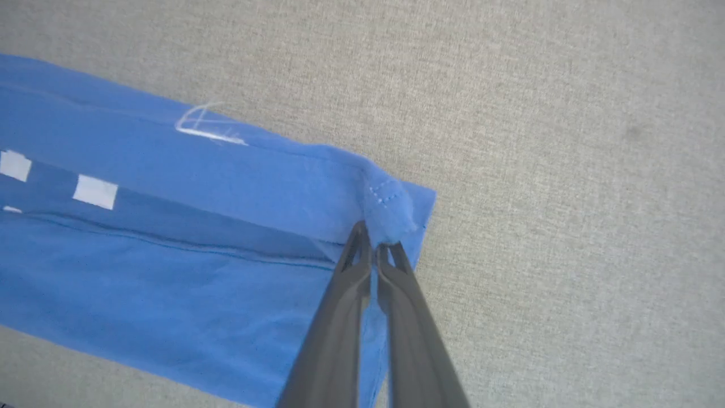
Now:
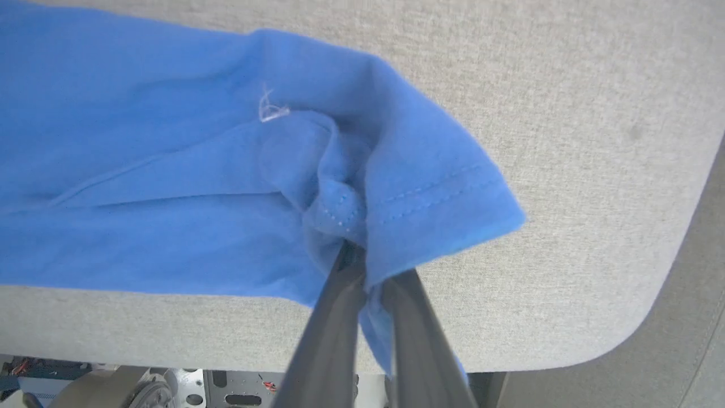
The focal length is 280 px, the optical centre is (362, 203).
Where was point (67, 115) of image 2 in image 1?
[259, 241]
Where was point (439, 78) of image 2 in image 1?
[571, 256]
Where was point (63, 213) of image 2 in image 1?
[221, 320]
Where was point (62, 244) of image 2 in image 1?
[205, 347]
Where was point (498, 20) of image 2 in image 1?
[623, 215]
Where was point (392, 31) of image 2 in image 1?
[536, 215]
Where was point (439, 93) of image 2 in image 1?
[571, 269]
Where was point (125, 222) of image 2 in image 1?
[272, 340]
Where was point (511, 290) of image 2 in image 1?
out of view
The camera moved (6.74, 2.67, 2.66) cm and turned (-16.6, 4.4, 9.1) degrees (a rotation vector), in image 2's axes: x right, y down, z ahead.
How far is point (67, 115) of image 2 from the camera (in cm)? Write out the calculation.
Match in image 1: (259, 241)
Lens distortion: too large to triangulate
Depth ≈ 12.0 cm
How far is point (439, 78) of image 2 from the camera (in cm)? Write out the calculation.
Match in image 1: (571, 256)
Lens distortion: small
With the camera's turn undone = (571, 256) rotated by (16.6, -4.4, -9.1) degrees = (539, 143)
Parallax in x = 539 - 439 = 100 px
Pixels from centre = 539 - 362 = 177 px
Depth = (focal length × move right - pixels from centre × move ahead) / parallax = (280 × 6.74 - 177 × 2.66) / 100 = (1887.2 - 470.82) / 100 = 1416.38 / 100 = 14.2 cm
